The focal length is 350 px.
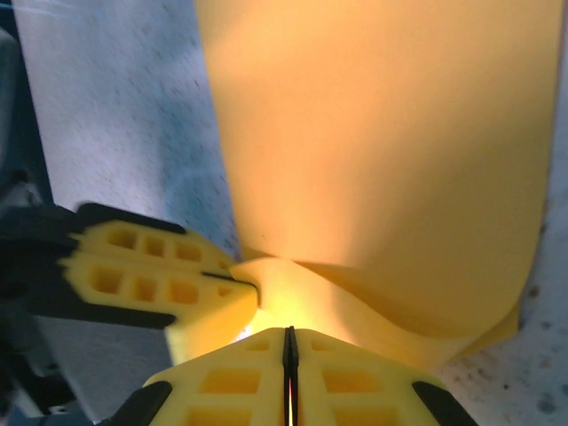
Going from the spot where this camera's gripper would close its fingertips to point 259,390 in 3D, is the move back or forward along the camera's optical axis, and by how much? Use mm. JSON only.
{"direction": "back", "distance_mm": 33}

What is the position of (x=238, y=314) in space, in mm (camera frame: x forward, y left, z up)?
(124, 17, -35)

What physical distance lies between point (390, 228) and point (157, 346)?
75mm

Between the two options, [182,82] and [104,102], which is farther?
[104,102]

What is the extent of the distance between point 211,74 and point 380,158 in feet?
0.27

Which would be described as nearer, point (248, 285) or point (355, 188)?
point (355, 188)

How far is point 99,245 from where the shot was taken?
11.5 centimetres

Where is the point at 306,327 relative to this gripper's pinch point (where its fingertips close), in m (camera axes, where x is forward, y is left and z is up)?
(0.023, -0.006, -0.002)

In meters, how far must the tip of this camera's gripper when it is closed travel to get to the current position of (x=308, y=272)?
0.02

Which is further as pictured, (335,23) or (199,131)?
(199,131)

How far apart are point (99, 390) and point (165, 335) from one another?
3.3cm

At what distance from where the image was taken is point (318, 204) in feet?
0.33

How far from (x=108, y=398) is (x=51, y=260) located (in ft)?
0.16

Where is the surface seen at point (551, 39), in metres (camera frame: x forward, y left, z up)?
(0.056, -0.044, 0.029)

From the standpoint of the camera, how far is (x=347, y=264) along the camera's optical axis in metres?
0.10

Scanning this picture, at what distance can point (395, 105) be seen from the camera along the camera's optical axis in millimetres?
79

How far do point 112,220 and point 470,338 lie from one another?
0.12m

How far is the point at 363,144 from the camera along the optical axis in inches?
3.43

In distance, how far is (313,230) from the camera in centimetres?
10.5

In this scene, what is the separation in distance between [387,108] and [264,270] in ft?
0.23

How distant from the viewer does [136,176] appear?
22.2 centimetres

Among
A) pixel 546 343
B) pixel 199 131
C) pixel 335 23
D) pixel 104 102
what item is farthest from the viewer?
pixel 104 102

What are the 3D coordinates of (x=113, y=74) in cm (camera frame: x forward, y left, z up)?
(22.1, 11.1, 9.1)

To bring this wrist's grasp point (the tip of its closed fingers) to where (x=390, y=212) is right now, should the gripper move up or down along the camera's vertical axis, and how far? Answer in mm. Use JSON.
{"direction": "up", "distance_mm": 36}

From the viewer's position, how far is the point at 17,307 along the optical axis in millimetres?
92

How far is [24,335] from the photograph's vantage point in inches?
3.81

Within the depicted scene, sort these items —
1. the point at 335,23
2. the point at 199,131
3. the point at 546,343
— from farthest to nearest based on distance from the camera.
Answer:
the point at 199,131, the point at 335,23, the point at 546,343
